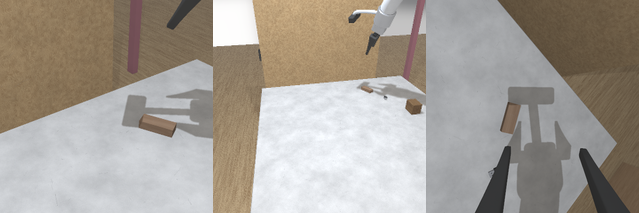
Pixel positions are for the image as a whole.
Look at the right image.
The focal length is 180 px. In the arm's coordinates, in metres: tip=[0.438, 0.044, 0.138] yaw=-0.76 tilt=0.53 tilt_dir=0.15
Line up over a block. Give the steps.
Block: at (510, 118)
Going straight down, the gripper lands at: (498, 118)
Offset right in the picture ≈ 0.021 m
Offset up in the picture ≈ 0.002 m
Picture right, in the arm's axes = (cos(yaw), sin(yaw)) = (cos(-0.76), sin(-0.76)) = (0.725, -0.689)
Picture up, in the arm's axes = (-sin(yaw), cos(yaw)) = (0.689, 0.725)
Move = offset right × picture right + offset up × picture up = 0.021 × (0.725, -0.689) + 0.002 × (0.689, 0.725) = (0.017, -0.013) m
Goal = tip + move = (0.438, 0.044) + (0.017, -0.013) = (0.455, 0.031) m
Distance to move = √(0.017² + (-0.013)²) = 0.021 m
Lined up before the move (within 0.02 m)? 0.021 ≥ 0.02, so no
